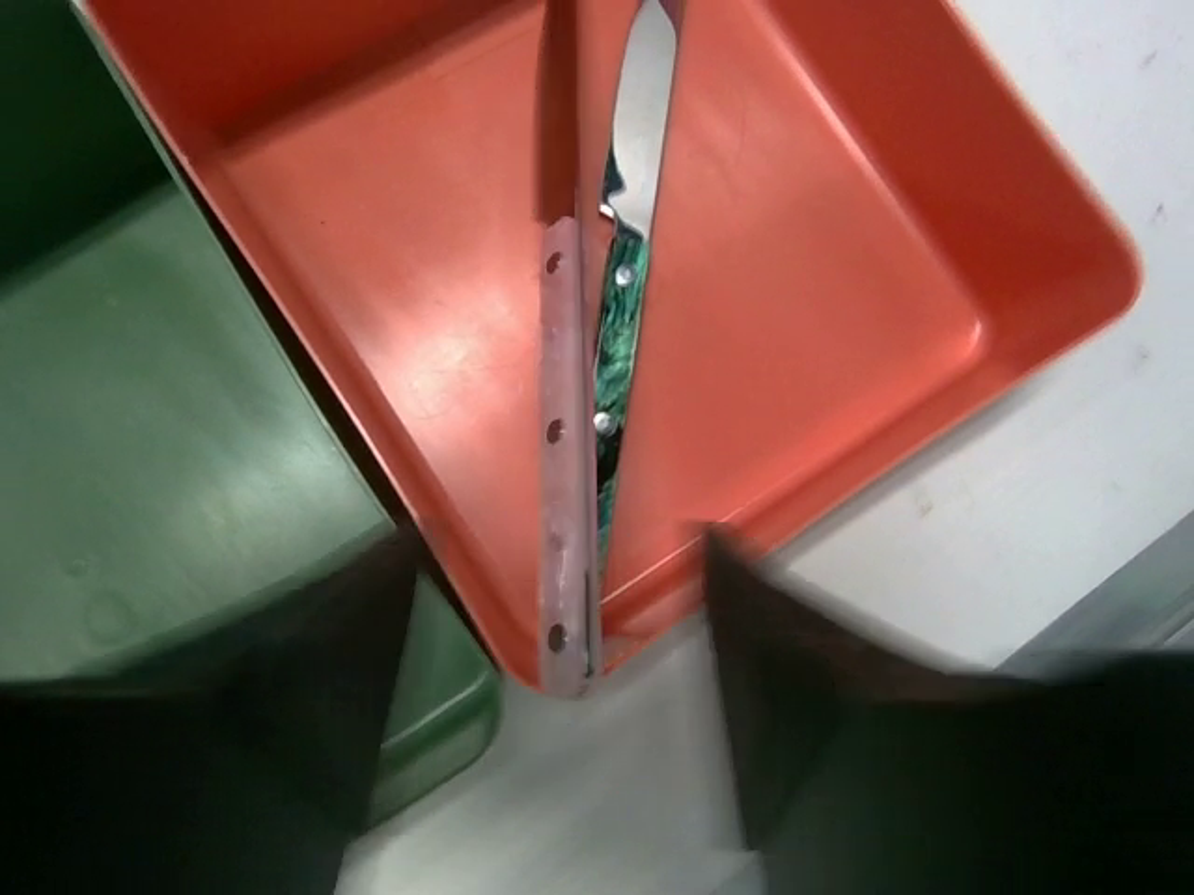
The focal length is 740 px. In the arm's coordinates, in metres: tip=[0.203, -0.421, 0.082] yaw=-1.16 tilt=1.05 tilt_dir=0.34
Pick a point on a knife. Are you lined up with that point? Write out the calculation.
Knife: pixel (648, 64)
Going straight down, the gripper lands at: (553, 539)
Offset right in the picture ≈ 0.033 m
Offset up in the picture ≈ 0.155 m
Picture right, in the arm's axes = (cos(yaw), sin(yaw)) = (cos(-1.16), sin(-1.16)) = (0.399, -0.917)
Picture up, in the arm's axes = (-sin(yaw), cos(yaw)) = (0.917, 0.399)
Move = offset right × picture right + offset up × picture up = 0.033 × (0.399, -0.917) + 0.155 × (0.917, 0.399) = (0.155, 0.032) m
New position = tip + move = (0.203, -0.421) + (0.155, 0.032) = (0.358, -0.389) m
Length of the move = √(0.155² + 0.032²) = 0.158 m
Lined up (within 0.02 m)? 0.158 ≥ 0.02, so no
